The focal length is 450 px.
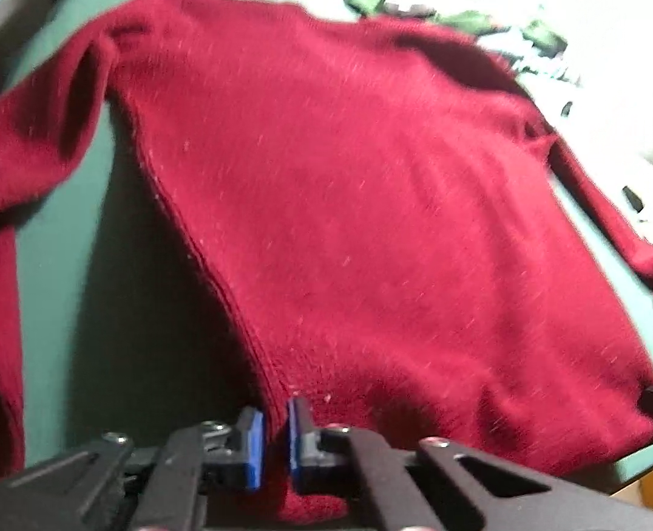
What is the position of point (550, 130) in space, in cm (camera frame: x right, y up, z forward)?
(29.6, 18.0, 53.1)

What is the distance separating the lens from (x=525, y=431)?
0.259 metres

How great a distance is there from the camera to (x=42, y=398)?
187mm

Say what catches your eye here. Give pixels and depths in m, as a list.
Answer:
- green table (62,270): 0.227 m
- dark red knitted sweater (366,184): 0.350 m

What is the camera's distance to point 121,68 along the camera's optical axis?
12.26 inches

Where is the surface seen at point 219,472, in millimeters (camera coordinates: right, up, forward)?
(-25, -49, 98)

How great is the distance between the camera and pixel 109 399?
20.0 centimetres

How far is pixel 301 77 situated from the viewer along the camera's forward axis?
0.403 metres

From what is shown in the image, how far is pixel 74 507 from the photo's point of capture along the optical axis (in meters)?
0.060

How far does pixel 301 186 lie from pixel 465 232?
0.143 metres

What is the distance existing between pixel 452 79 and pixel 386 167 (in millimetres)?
244

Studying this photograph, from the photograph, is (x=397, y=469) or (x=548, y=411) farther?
(x=548, y=411)

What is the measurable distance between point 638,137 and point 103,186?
1.467 metres

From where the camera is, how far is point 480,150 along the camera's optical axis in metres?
0.455

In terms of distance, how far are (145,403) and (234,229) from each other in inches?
4.70

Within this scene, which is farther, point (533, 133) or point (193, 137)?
point (533, 133)

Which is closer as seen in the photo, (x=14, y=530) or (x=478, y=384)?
(x=14, y=530)

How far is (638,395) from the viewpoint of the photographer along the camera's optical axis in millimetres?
345
